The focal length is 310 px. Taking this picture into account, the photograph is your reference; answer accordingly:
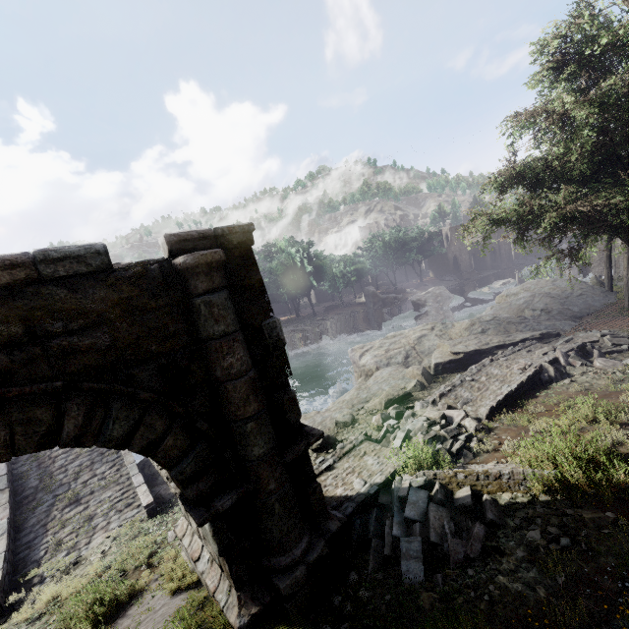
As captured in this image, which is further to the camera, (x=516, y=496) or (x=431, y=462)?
(x=431, y=462)

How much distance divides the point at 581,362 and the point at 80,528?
18184 millimetres

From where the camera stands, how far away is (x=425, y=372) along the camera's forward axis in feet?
46.8

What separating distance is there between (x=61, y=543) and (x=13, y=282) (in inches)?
448

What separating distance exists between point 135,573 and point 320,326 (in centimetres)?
3616

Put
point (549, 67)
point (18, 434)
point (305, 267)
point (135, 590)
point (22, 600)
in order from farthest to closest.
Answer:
point (305, 267) > point (549, 67) > point (22, 600) > point (135, 590) > point (18, 434)

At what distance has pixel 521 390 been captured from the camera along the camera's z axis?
410 inches

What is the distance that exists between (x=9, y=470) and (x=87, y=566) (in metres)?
6.68

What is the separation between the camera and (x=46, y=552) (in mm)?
9805

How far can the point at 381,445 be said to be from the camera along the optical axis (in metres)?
8.84

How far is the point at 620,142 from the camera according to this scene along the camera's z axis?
11.5 metres

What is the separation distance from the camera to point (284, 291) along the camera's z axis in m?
45.8

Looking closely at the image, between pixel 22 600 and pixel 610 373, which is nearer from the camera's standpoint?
pixel 22 600

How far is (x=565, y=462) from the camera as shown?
5.66 meters

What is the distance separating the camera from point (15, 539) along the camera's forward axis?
33.9ft

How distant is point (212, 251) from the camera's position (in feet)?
14.2

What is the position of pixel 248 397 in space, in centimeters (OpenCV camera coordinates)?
(-97, 121, 460)

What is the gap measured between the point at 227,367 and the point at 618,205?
13.2m

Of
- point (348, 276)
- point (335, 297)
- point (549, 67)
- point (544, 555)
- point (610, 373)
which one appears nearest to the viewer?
point (544, 555)

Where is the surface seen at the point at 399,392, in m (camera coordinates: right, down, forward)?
(3.39, 3.11, 12.53)

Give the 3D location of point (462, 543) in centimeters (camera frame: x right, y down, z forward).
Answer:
(239, 370, 507)

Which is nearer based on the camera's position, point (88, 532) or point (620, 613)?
point (620, 613)

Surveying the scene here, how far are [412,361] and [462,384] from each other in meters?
6.58
